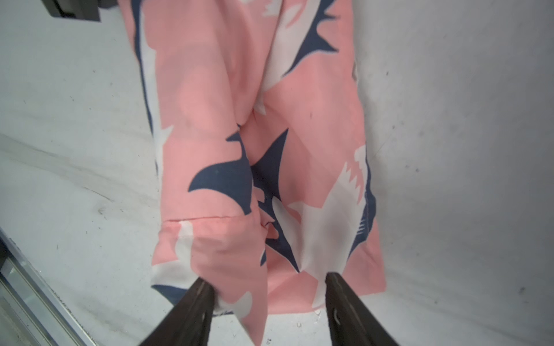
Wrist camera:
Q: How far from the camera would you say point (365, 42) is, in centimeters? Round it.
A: 12 cm
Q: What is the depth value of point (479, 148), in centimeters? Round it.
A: 11 cm
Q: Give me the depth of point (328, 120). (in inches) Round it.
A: 5 in
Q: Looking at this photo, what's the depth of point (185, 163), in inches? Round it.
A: 3 in
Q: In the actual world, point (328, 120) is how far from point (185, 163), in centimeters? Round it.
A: 8 cm
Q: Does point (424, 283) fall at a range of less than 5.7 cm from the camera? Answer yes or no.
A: No
